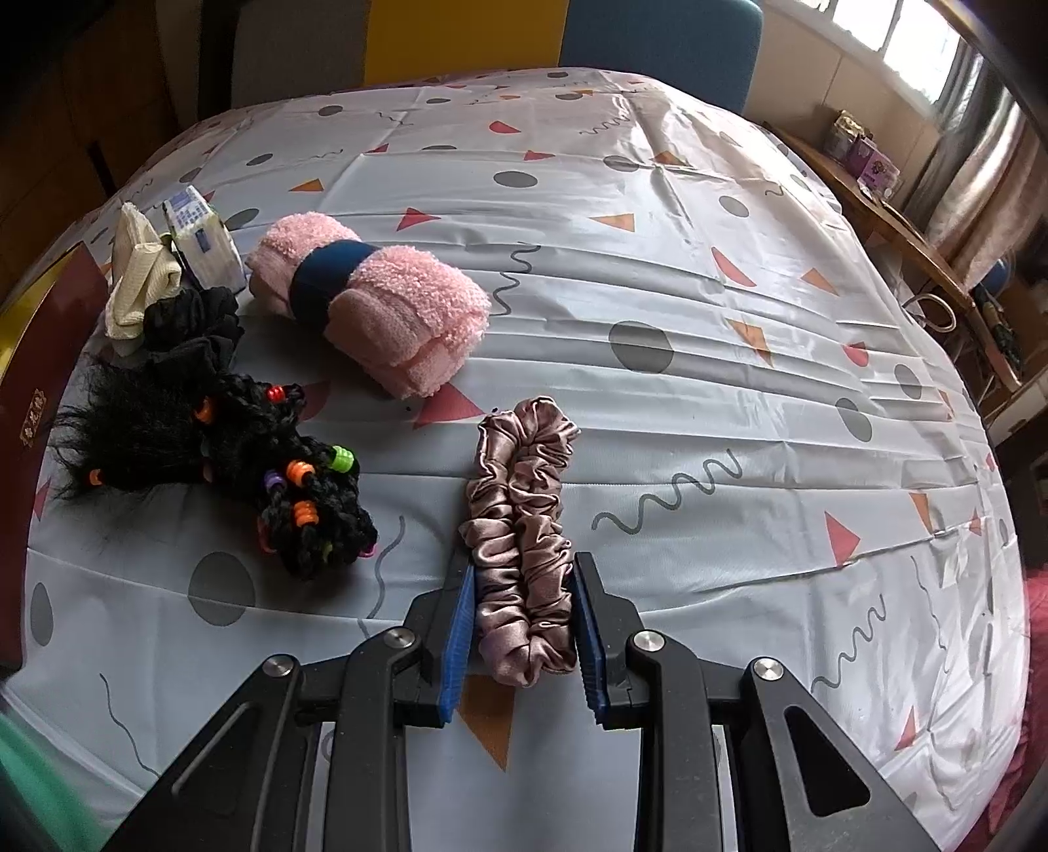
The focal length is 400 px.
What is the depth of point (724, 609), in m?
0.123
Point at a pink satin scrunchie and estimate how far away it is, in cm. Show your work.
Position in the image: (524, 511)
Endpoints: (464, 541), (570, 542)
Apparent size = √((570 − 464)² + (542 − 541)²) = 106 px
Physical size ≈ 3.1 cm
Depth = focal length × physical size ÷ apparent size = 400 × 3.1 ÷ 106 = 11.7 cm
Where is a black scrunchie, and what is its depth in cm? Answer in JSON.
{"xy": [190, 314], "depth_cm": 11.5}
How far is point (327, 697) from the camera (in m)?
0.062
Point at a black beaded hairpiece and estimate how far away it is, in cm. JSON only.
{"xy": [217, 432], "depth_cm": 10.2}
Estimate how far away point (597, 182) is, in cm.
23.9
